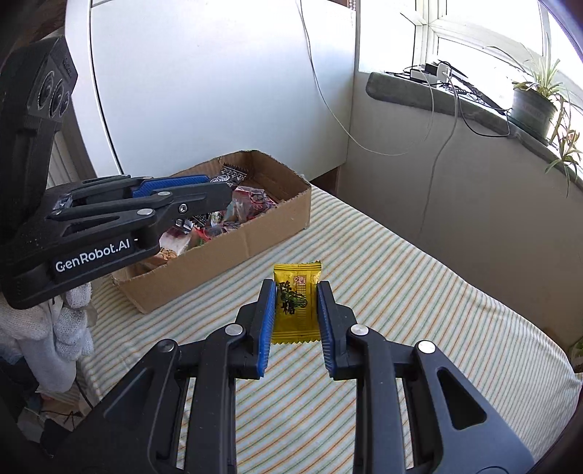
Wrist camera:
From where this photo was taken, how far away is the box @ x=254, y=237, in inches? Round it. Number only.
10
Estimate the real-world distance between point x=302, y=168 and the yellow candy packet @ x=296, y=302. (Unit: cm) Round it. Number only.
53
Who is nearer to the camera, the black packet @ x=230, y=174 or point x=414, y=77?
black packet @ x=230, y=174
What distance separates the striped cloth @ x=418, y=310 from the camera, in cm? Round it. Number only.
21
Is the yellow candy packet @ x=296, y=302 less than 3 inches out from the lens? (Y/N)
N
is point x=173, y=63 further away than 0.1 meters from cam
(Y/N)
Y
